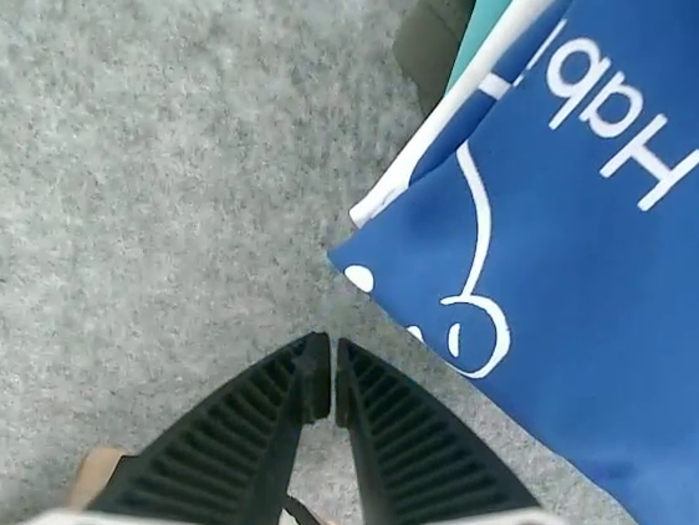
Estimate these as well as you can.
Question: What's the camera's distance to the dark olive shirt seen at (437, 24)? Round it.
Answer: Roughly 17 centimeters

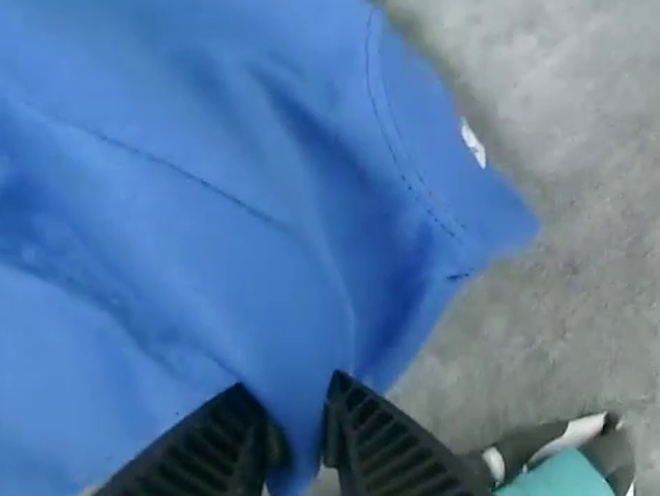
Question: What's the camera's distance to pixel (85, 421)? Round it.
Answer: Roughly 20 centimeters

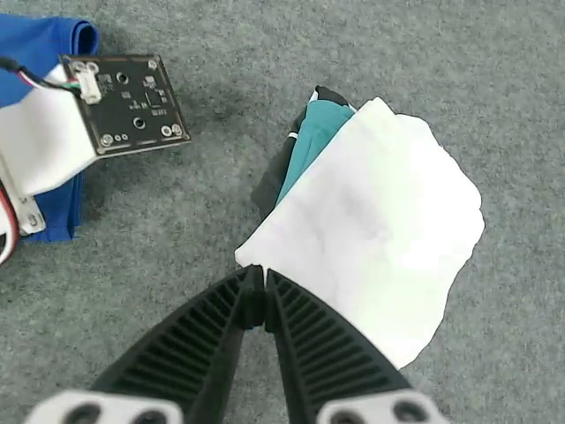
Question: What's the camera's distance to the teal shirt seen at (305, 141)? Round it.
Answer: Roughly 32 centimeters

